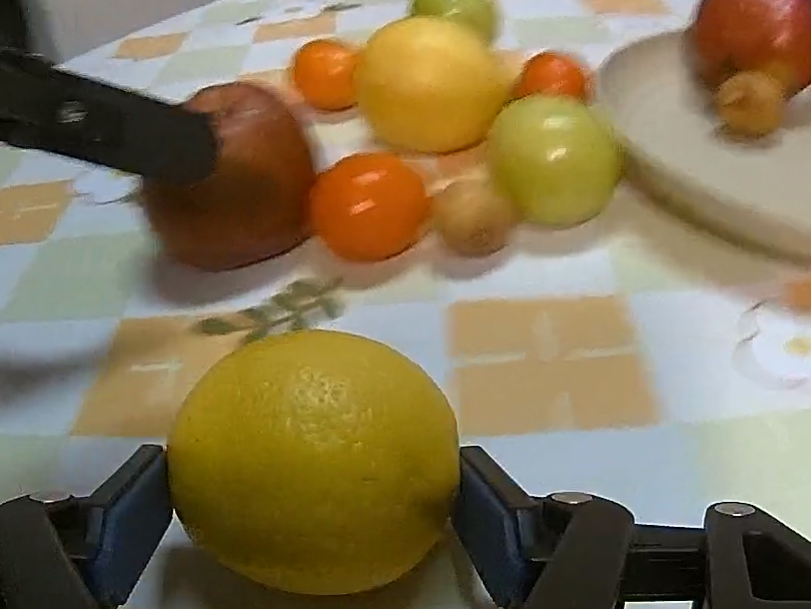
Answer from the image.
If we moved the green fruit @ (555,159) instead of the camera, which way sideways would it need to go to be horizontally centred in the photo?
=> left
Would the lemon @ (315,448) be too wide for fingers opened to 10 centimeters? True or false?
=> False
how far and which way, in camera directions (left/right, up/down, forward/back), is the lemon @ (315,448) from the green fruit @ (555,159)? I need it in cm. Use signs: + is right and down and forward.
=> [-7.8, 6.7, -11.4]
